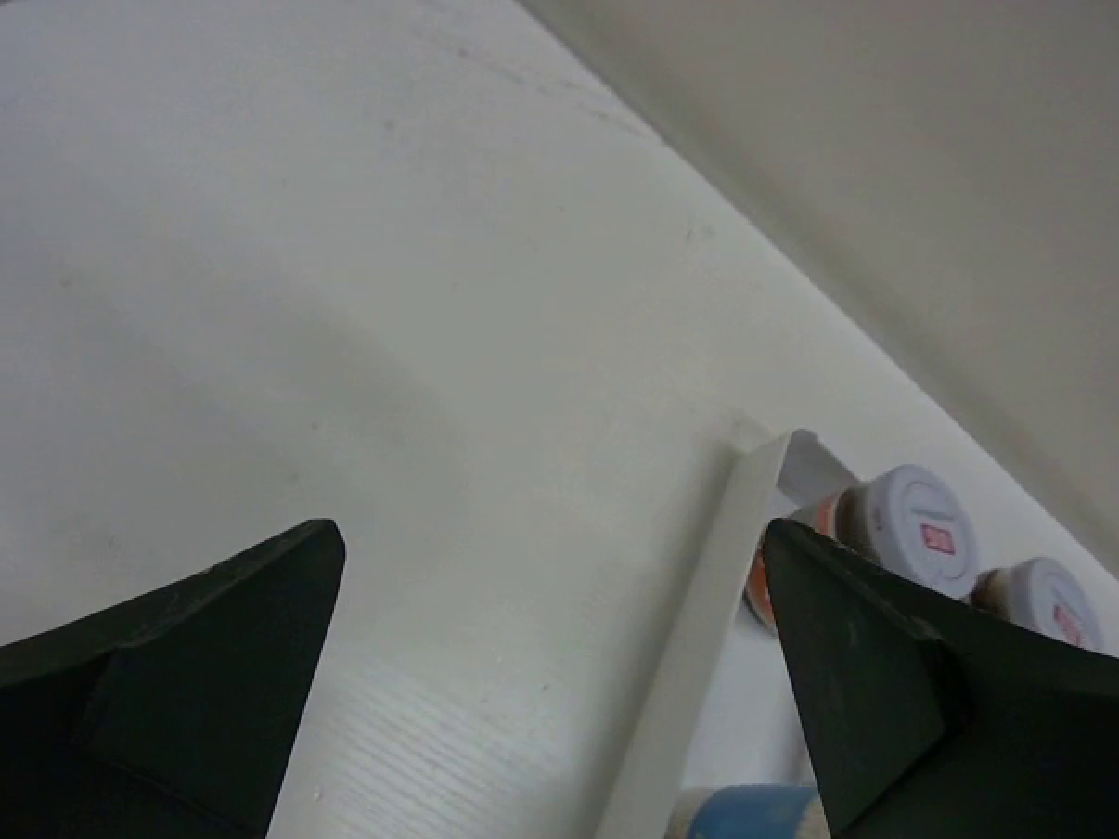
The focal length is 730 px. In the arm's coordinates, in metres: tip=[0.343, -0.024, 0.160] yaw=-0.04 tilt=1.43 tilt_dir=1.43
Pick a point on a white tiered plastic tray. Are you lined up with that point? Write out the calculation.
White tiered plastic tray: pixel (687, 734)
Going straight down, the gripper lands at: (336, 672)
Error right in the picture ≈ 0.122 m
Error up in the picture ≈ -0.017 m
Picture right, in the arm's axes = (cos(yaw), sin(yaw)) = (cos(-0.04), sin(-0.04)) = (0.999, -0.040)
Picture up, in the arm's axes = (-sin(yaw), cos(yaw)) = (0.040, 0.999)
Move = error right · picture right + error up · picture up = 0.122 · (0.999, -0.040) + (-0.017) · (0.040, 0.999) = (0.121, -0.022) m
Target = tip + move = (0.343, -0.024) + (0.121, -0.022) = (0.464, -0.046) m
Distance to move = √(0.121² + (-0.022)²) = 0.123 m
Lined up (within 0.02 m)? 0.123 ≥ 0.02, so no
